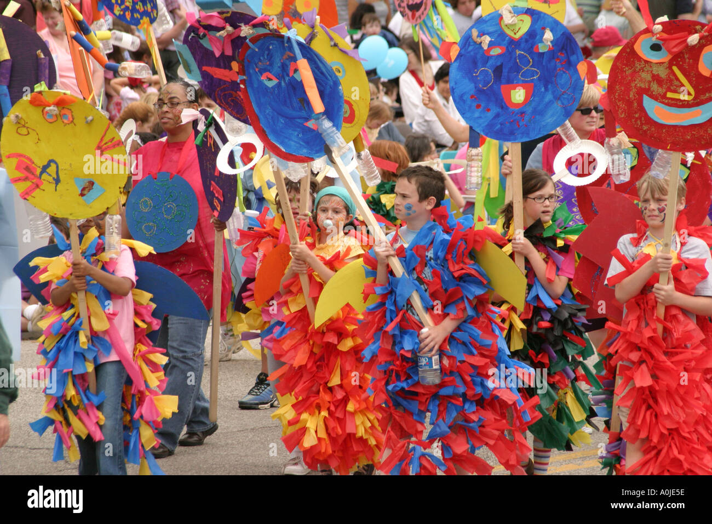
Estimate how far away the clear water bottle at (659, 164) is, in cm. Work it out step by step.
Endpoints: (666, 150), (657, 178)
Actual span ≈ 12.7 cm
Span in the image = √((666 - 657)² + (178 - 150)²) = 29 px
Focal length ≈ 840 px
Distance from the camera = focal length × actual span / span in the image = 840 × 12.7 / 29 = 367.9 cm
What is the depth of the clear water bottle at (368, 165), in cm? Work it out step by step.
Endpoints: (359, 152), (376, 185)
Actual span ≈ 17.5 cm
Span in the image = √((376 - 359)² + (185 - 152)²) = 37 px
Distance from the camera = focal length × actual span / span in the image = 840 × 17.5 / 37 = 397.3 cm
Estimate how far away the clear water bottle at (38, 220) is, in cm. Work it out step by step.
Endpoints: (26, 200), (34, 238)
Actual span ≈ 18.0 cm
Span in the image = √((34 - 26)² + (238 - 200)²) = 39 px
Distance from the camera = focal length × actual span / span in the image = 840 × 18.0 / 39 = 387.7 cm
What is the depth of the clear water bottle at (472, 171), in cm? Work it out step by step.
Endpoints: (474, 147), (473, 190)
Actual span ≈ 22.4 cm
Span in the image = √((474 - 473)² + (190 - 147)²) = 43 px
Distance from the camera = focal length × actual span / span in the image = 840 × 22.4 / 43 = 437.6 cm
